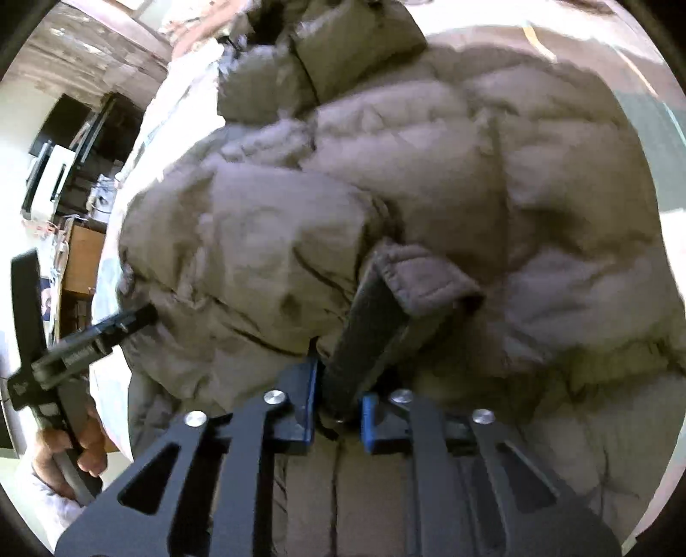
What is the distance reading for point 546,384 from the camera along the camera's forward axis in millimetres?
114

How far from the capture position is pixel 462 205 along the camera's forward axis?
0.384 feet

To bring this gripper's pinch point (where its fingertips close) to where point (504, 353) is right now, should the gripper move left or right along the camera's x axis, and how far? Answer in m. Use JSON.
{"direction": "right", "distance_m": 0.082}

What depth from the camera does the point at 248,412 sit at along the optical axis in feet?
0.23

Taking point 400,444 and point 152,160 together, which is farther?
point 152,160

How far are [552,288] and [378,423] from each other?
0.11m

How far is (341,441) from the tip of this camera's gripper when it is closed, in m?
0.07

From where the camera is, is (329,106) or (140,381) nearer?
(329,106)

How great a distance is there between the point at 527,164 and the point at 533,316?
0.08 meters

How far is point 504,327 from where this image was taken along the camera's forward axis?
0.11 m

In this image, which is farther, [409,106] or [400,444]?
[409,106]

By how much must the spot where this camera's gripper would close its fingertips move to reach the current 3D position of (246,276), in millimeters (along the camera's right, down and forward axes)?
(-49, -38, 2)

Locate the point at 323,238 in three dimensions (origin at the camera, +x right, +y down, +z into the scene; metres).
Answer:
(-0.007, -0.018, 0.117)

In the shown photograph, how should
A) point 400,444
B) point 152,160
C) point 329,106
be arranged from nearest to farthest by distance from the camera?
point 400,444 → point 329,106 → point 152,160

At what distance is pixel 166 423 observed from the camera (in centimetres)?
21.2

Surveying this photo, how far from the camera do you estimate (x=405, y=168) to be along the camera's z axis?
129mm

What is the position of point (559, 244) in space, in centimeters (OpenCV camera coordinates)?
(11.4, -1.8, 10.0)

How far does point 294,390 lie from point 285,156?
0.477ft

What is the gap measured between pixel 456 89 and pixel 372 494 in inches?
10.81

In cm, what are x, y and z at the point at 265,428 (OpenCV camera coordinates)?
(-2.2, 4.3, 6.6)

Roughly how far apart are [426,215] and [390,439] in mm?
101

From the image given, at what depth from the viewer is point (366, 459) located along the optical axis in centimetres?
14.1

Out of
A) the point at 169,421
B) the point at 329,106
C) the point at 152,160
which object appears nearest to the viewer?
the point at 329,106

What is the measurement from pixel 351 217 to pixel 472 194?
6.3 centimetres

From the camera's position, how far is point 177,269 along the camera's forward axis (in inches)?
6.49

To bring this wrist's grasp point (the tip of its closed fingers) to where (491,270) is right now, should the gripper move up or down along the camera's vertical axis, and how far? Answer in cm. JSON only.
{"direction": "up", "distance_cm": 4.1}

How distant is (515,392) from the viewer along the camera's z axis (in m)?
0.12
